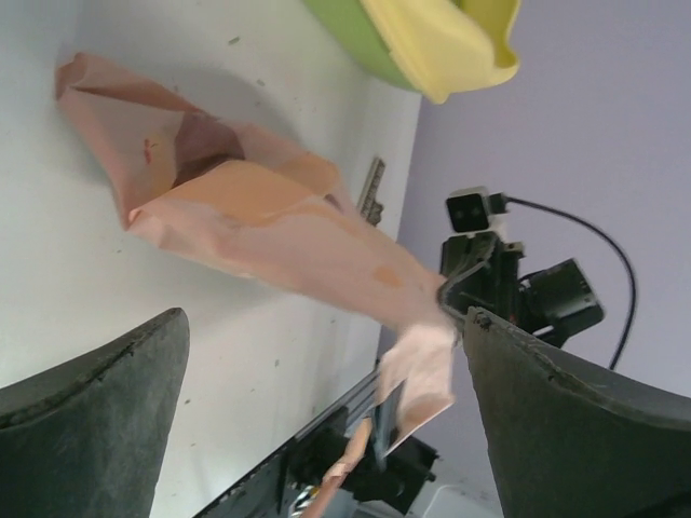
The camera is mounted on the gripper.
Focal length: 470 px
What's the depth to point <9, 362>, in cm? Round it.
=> 21
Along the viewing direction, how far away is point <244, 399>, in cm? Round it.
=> 42
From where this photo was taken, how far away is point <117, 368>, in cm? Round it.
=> 10
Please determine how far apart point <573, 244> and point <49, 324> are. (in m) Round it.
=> 0.76
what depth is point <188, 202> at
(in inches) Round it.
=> 8
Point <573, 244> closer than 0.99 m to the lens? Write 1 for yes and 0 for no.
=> 1
